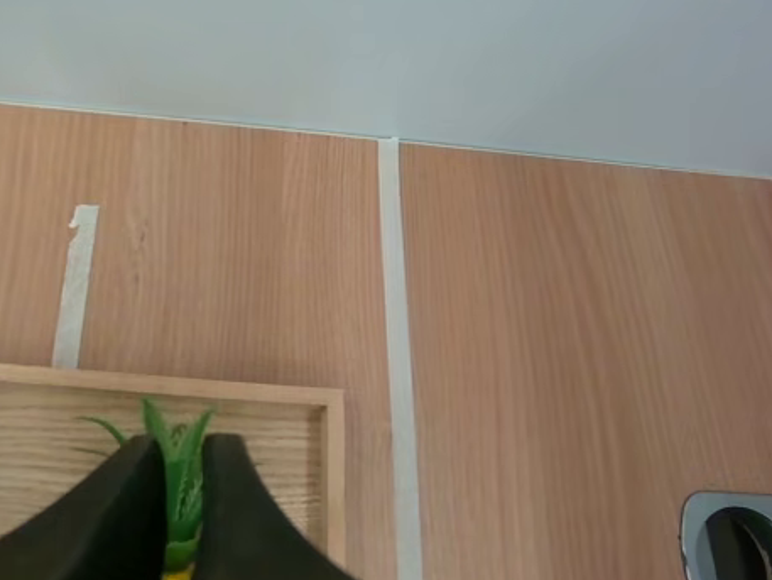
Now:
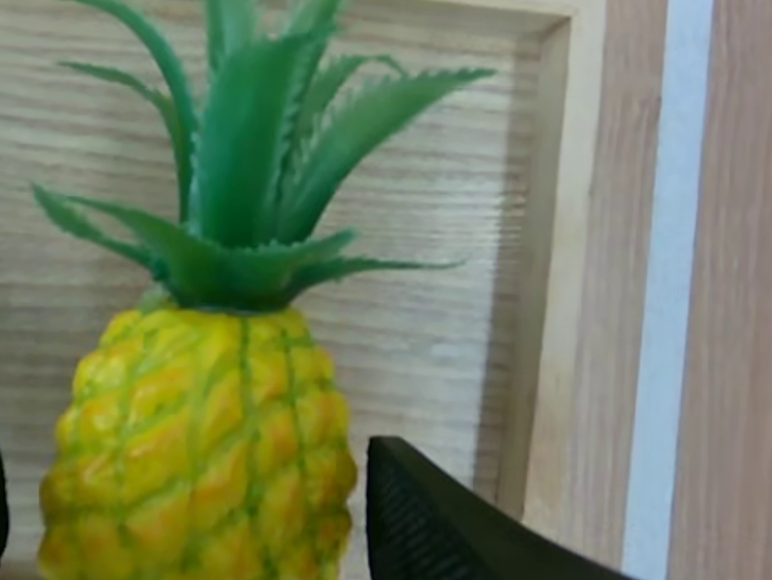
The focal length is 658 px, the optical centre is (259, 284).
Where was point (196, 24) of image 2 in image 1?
[140, 411]
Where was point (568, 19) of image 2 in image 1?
[326, 406]
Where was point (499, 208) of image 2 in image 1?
[305, 503]
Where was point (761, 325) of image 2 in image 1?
[463, 560]
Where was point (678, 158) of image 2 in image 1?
[404, 465]
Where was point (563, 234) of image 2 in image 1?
[333, 518]
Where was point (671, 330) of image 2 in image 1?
[413, 566]
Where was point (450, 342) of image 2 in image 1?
out of view
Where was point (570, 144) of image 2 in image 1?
[332, 470]
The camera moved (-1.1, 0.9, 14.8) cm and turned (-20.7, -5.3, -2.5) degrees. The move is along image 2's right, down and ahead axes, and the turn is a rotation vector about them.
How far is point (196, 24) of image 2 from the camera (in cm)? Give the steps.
Same point in image 1: (140, 411)
Lens distortion: small
Corrected for the turn = (140, 411) rotated by (20.7, 5.3, 2.5) degrees = (203, 167)
Parallax in y = 167 - 24 = 143 px
Pixels from centre = 167 - 284 = -117 px
Depth = (focal length * move down - pixels from centre * move ahead) / parallax = (658 * 0.9 - (-117) * 14.8) / 143 = (592.2 - (-1731.6)) / 143 = 2323.8 / 143 = 16.3 cm
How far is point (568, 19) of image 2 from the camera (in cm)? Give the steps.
Same point in image 1: (326, 406)
Lens distortion: small
Corrected for the turn = (326, 406) rotated by (20.7, 5.3, 2.5) degrees = (389, 170)
Parallax in x = 389 - 568 = -179 px
Pixels from centre = 389 - 259 = 130 px
Depth = (focal length * move right - pixels from centre * move ahead) / parallax = (658 * (-1.1) - 130 * 14.8) / (-179) = (-723.8 - 1924) / (-179) = -2647.8 / (-179) = 14.8 cm
